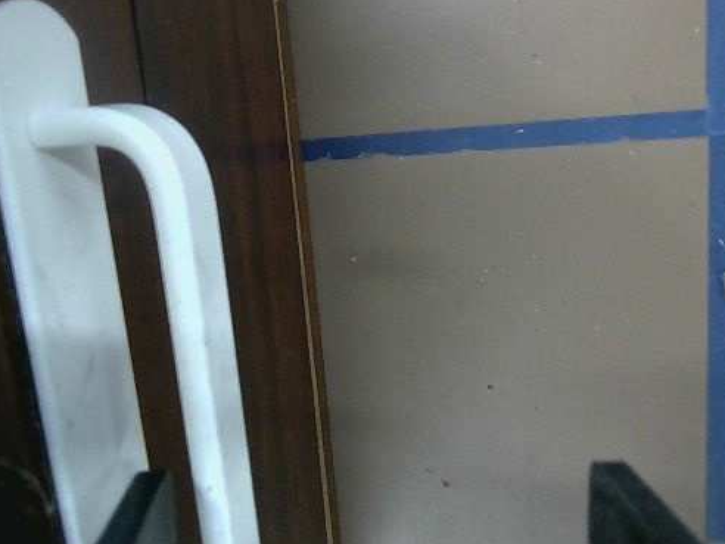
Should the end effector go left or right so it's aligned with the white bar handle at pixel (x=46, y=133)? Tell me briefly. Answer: Going by the photo, left.
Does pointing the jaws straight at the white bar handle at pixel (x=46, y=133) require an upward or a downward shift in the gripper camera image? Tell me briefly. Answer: Go up to aim at the white bar handle at pixel (x=46, y=133).
